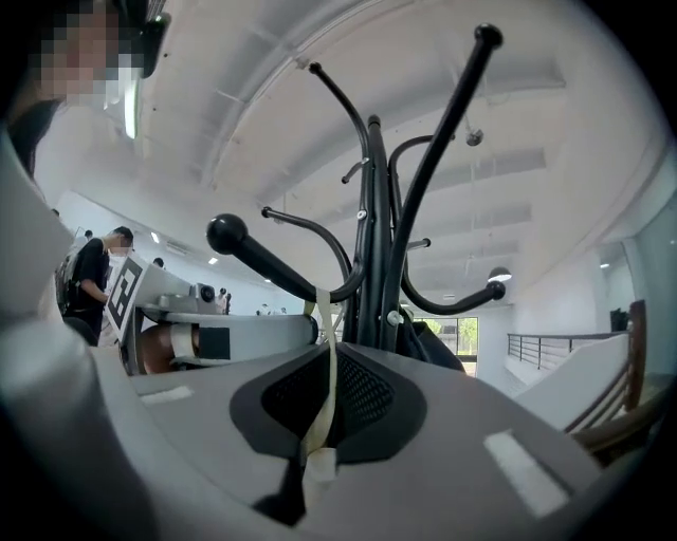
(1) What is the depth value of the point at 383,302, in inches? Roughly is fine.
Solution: Approximately 5 inches.
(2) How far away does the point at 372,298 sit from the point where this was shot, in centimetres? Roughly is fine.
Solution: Approximately 14 centimetres.
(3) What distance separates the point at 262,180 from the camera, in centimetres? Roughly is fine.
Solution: Approximately 264 centimetres.
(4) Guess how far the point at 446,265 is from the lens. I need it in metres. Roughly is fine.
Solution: Approximately 4.23 metres.
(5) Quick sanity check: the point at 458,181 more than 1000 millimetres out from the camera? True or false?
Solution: True.
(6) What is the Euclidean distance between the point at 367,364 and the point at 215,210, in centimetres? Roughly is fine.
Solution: Approximately 395 centimetres.
